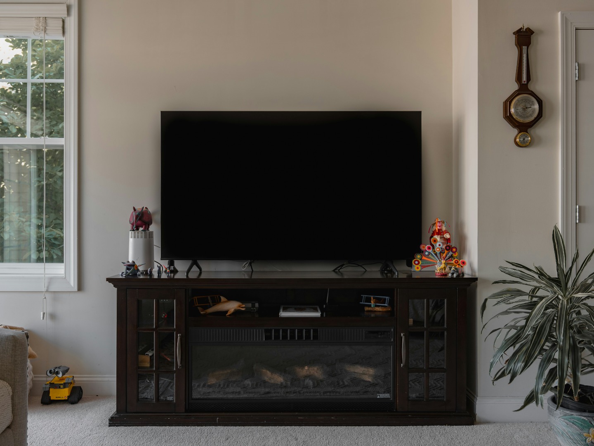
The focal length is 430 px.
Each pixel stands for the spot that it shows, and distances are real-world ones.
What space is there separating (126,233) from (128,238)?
7 cm

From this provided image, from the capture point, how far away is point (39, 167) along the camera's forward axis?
262 centimetres

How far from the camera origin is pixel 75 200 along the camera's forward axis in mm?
2515

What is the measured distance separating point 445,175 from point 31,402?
2.75 metres

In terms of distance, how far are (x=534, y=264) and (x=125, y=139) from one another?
94.8 inches

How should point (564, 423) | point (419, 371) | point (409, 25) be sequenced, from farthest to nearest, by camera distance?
point (409, 25) > point (419, 371) > point (564, 423)

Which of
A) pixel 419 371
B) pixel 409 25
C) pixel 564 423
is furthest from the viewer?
pixel 409 25

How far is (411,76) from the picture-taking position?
103 inches

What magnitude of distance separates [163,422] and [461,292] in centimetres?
164

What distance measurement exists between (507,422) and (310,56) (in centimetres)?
230

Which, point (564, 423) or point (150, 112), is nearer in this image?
point (564, 423)

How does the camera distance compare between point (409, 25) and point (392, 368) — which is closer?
point (392, 368)

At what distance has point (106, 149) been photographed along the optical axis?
2546 mm

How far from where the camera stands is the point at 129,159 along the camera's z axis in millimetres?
2550

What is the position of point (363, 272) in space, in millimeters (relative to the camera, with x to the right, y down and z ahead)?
(379, 282, 2462)

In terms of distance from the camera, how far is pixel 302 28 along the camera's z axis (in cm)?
260

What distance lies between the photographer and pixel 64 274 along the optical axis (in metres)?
2.55

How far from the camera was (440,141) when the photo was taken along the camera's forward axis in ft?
8.54

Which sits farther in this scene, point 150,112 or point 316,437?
point 150,112

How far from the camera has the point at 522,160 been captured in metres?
2.30

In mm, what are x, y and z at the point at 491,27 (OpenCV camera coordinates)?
(1032, -1036, 2302)

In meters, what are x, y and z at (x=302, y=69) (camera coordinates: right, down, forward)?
(0.03, -0.93, 2.59)

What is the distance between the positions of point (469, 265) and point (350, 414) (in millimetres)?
1015
